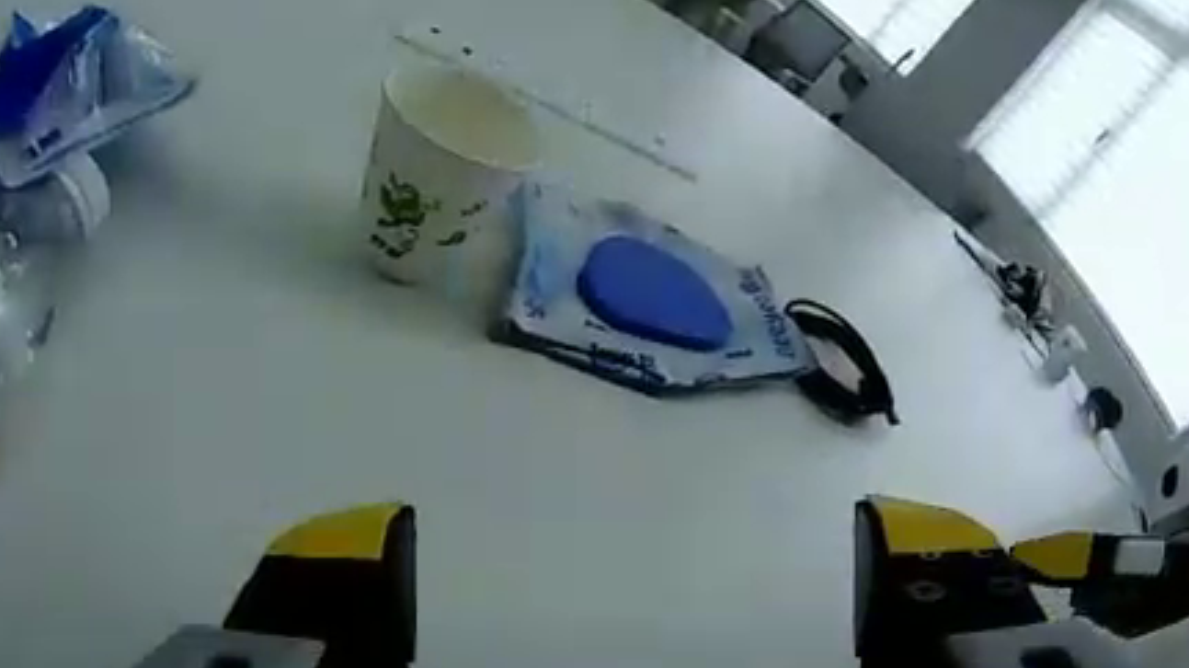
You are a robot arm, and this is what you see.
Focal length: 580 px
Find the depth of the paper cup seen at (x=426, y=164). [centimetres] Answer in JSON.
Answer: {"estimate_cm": 20.5}
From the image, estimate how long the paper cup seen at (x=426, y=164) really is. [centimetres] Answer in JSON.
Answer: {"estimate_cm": 9.5}
